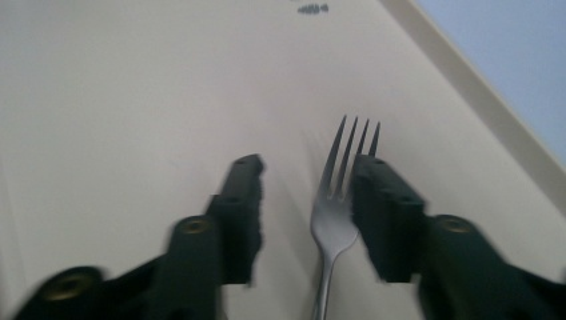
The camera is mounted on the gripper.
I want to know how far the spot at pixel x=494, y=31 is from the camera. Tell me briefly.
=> Somewhere near 18.5 cm.
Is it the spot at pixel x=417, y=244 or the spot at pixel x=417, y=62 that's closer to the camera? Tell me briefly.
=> The closer one is the spot at pixel x=417, y=244.
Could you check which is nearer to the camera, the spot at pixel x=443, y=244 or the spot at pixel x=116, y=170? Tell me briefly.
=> The spot at pixel x=443, y=244 is closer.
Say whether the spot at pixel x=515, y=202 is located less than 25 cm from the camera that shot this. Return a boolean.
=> true
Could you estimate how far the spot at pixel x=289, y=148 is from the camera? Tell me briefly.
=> 15.6 cm or so.
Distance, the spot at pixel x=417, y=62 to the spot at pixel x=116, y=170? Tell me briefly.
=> Approximately 18.1 cm.
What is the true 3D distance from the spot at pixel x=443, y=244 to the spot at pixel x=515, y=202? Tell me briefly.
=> Somewhere around 11.5 cm.
